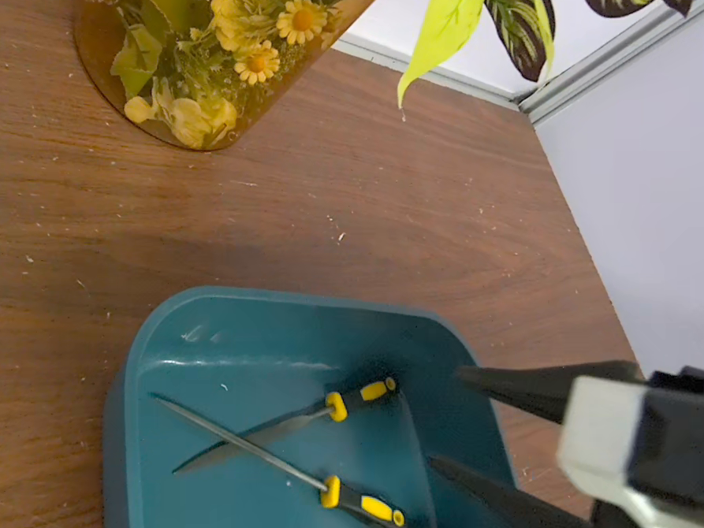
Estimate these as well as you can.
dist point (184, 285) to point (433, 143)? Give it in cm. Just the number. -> 36.5
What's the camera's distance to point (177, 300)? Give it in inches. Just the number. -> 8.9
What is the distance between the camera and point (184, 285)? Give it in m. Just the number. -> 0.311
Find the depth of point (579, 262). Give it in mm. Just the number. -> 734
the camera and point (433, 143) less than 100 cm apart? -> Yes.
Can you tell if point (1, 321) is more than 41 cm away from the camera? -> No.
